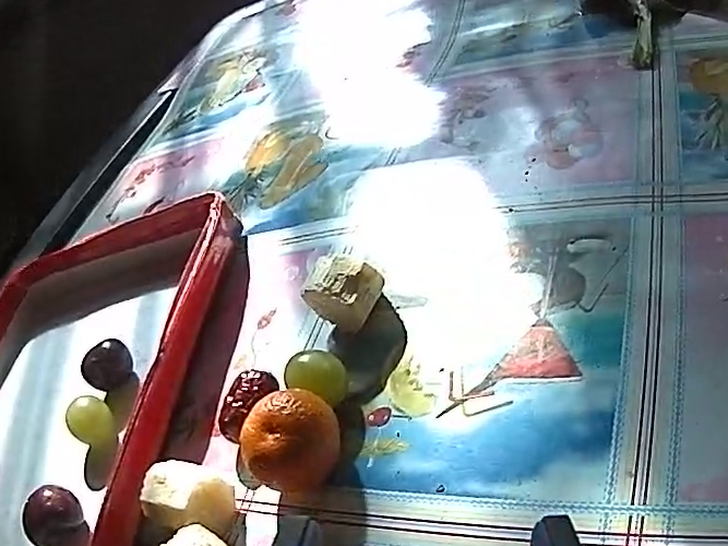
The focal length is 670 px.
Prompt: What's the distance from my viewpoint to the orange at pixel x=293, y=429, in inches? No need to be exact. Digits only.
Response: 9

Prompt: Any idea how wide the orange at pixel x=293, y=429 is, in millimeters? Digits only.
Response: 35

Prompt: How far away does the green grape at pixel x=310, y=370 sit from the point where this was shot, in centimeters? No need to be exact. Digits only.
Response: 25

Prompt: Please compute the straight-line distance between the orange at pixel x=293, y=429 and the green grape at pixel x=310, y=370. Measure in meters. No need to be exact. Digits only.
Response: 0.03

